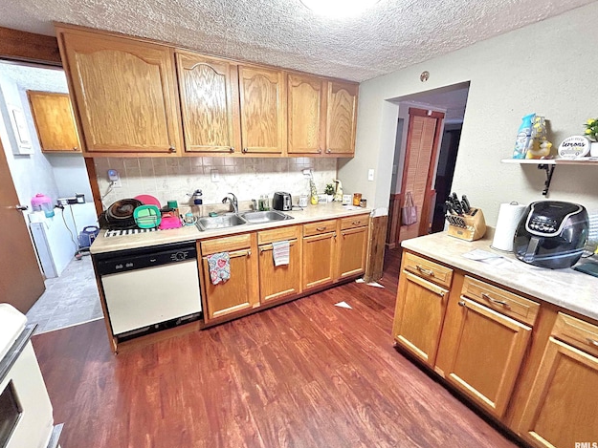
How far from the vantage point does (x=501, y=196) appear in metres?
1.74

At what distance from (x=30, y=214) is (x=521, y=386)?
4347 mm

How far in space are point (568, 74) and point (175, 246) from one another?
8.56 feet

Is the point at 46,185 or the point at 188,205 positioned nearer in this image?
the point at 188,205

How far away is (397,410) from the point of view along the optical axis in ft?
4.85

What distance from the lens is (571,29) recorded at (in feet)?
4.43

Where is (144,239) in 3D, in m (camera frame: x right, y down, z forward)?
(-1.07, 0.11, 1.75)

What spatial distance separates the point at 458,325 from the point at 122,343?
228 cm

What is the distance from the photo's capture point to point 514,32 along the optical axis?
5.08 feet

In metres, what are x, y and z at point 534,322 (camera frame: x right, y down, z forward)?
(1.07, 0.45, 1.14)

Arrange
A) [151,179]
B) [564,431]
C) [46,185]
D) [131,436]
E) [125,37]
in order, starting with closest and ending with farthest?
[564,431]
[131,436]
[125,37]
[151,179]
[46,185]

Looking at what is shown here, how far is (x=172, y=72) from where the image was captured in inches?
72.7

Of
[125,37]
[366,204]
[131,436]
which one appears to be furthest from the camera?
[366,204]

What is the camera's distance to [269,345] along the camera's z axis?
1980 millimetres

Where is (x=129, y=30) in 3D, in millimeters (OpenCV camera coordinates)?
(-1085, -1244, 1611)

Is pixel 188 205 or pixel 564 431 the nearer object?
pixel 564 431

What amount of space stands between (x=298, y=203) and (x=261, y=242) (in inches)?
35.4

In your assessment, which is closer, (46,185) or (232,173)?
(232,173)

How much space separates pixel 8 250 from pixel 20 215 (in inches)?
16.5

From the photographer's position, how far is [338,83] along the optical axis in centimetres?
257

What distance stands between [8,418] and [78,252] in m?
3.67

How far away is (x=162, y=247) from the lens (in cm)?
177

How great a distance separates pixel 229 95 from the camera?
2.08 metres
